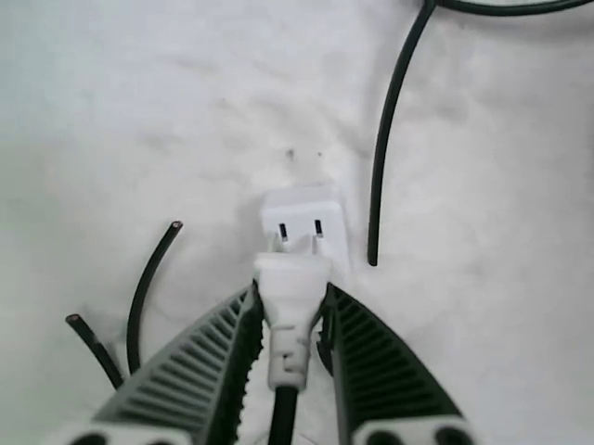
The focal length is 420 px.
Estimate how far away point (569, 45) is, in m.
0.15
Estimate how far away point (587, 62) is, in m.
0.15
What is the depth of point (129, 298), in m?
0.19
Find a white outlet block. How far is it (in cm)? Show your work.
Location: (302, 215)
Endpoints: (280, 242), (346, 233)
Span in the image = √((346 − 280)² + (242 − 233)²) = 67 px
Real span ≈ 2.7 cm
Depth = focal length × real span ÷ span in the image = 420 × 2.7 ÷ 67 = 16.9 cm
